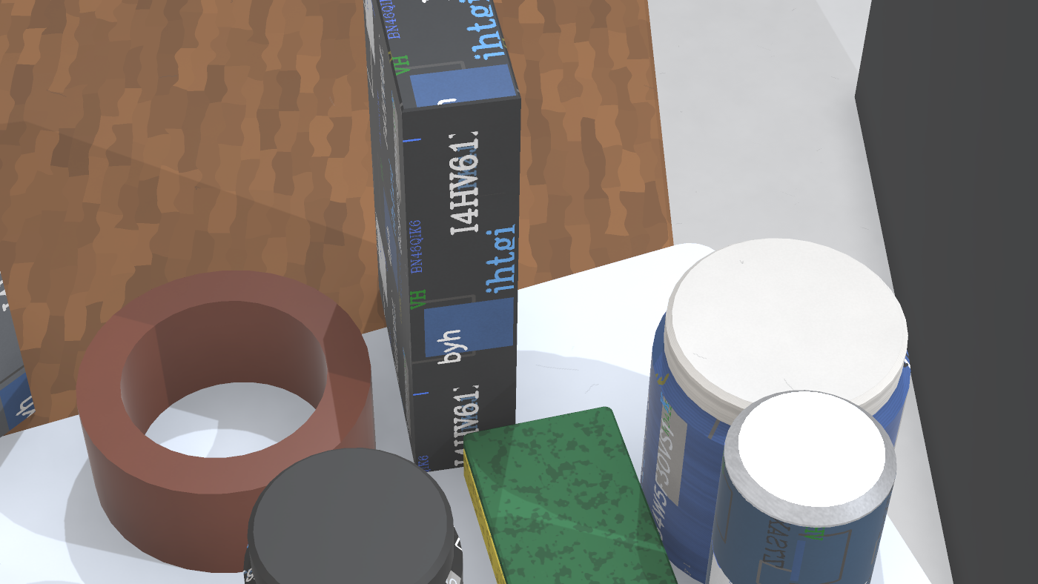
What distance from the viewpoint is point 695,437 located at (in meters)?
0.700

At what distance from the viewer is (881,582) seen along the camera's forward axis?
0.761 meters

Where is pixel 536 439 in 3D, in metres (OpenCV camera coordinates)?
(0.007, 0.055, 0.773)

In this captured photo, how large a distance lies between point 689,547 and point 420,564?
0.152m

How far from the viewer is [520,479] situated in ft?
2.493

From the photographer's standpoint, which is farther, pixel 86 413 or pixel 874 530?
pixel 86 413

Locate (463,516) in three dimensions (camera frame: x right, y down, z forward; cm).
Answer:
(-2.1, 8.5, 77.9)

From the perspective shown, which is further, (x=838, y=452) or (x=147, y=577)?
(x=147, y=577)

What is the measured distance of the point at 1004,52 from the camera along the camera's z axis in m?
1.647

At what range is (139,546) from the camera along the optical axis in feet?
2.510

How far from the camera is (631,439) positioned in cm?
80.5

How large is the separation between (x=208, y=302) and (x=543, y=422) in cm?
13.5

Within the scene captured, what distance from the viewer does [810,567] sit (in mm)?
633

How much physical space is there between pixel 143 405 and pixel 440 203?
0.176 metres

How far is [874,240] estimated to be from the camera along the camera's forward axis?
6.979 feet

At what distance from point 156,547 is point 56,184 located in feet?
0.689

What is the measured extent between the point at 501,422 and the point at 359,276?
0.118 metres

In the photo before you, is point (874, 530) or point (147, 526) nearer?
point (874, 530)

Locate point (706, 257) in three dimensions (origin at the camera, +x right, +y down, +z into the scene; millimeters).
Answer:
(66, -12, 724)

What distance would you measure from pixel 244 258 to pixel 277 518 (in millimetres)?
254

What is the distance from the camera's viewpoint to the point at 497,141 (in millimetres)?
671
